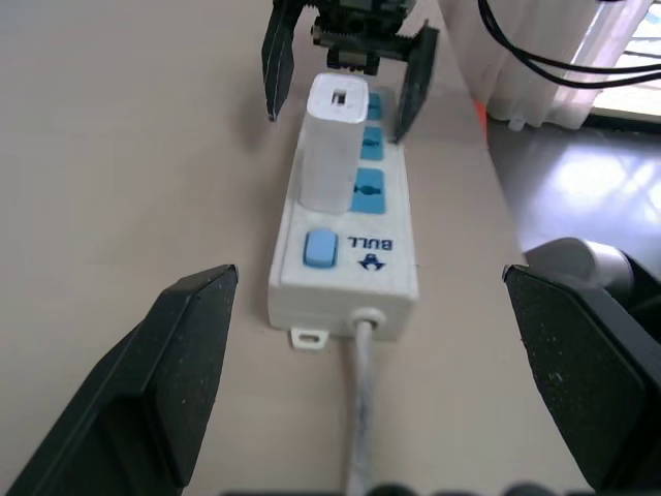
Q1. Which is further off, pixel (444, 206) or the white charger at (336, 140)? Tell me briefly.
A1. Looking at pixel (444, 206) and the white charger at (336, 140), the one further back is pixel (444, 206).

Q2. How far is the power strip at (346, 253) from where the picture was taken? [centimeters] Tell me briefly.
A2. The estimated depth of the power strip at (346, 253) from the camera is 16.2 centimeters.

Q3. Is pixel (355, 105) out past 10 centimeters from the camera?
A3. Yes

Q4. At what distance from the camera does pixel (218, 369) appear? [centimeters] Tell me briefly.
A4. The estimated depth of pixel (218, 369) from the camera is 8.8 centimeters.

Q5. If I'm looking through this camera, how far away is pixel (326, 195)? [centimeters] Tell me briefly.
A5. From the lens, pixel (326, 195) is about 16.8 centimeters away.

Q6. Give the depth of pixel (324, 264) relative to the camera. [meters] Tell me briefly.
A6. From the viewpoint of this photo, pixel (324, 264) is 0.155 meters away.

